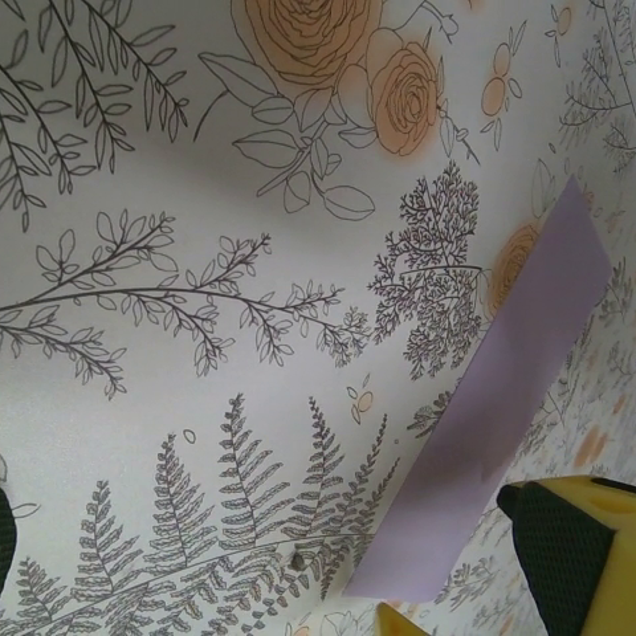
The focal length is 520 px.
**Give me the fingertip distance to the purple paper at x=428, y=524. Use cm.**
17.6 cm

